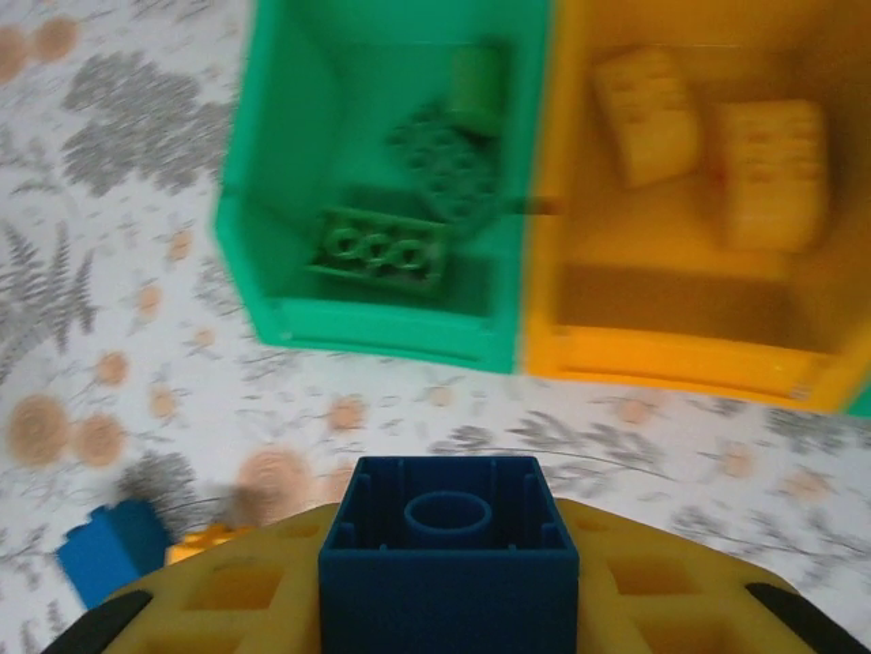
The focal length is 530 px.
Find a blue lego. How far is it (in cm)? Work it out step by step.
Location: (449, 555)
Endpoints: (320, 555), (577, 555)
Apparent span = 577 − 320 = 257 px
Real span ≈ 3.2 cm
Depth = focal length × real span / apparent span = 530 × 3.2 / 257 = 6.6 cm
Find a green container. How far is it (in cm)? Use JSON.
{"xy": [340, 68], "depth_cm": 27.6}
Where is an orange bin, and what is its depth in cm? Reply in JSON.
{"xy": [643, 296], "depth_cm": 24.2}
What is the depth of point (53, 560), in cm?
28.5
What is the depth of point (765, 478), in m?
0.23
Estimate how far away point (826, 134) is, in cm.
21.1
